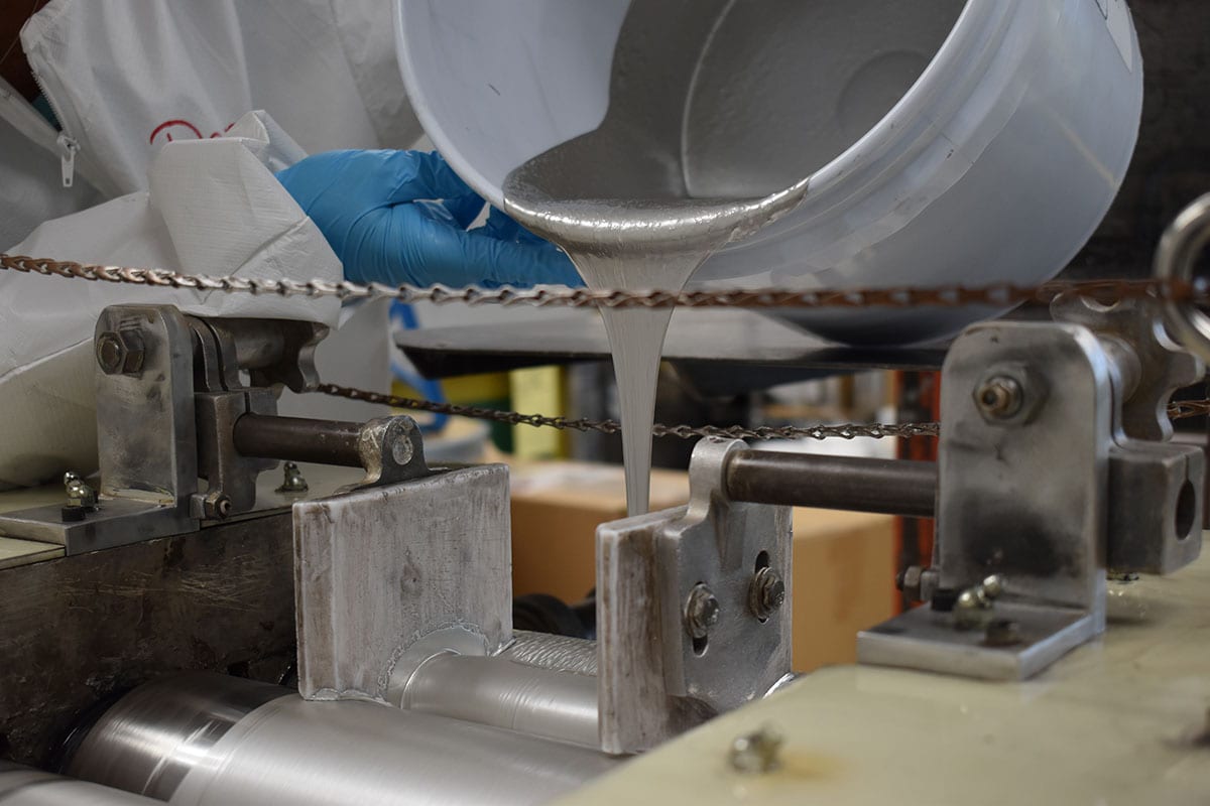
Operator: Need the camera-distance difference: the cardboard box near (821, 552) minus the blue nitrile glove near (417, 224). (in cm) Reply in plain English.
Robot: The cardboard box near (821, 552) sits deeper in the scene than the blue nitrile glove near (417, 224), by 26.4 cm.
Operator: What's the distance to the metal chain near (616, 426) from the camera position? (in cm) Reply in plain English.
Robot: The metal chain near (616, 426) sits 99.2 cm from the camera.
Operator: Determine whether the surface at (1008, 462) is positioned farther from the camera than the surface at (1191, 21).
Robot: no
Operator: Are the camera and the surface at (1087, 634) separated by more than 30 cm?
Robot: yes
